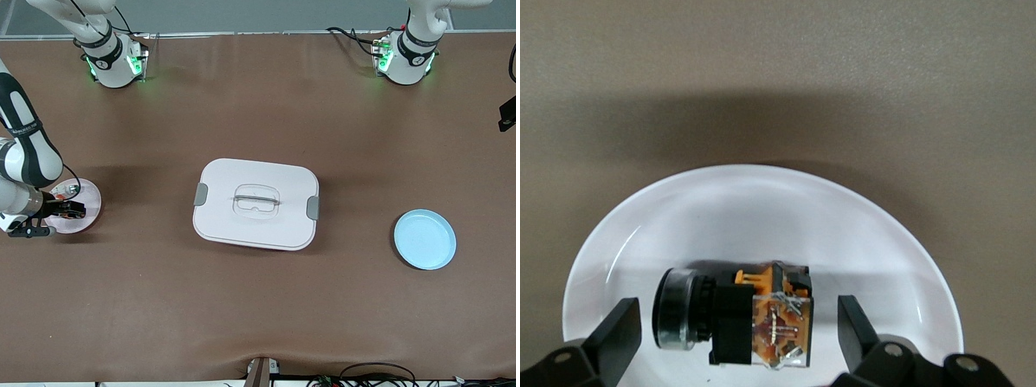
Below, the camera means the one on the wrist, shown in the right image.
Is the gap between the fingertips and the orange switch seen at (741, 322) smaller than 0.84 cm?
No.
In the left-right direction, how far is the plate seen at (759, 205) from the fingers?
Right: 1.0 cm.
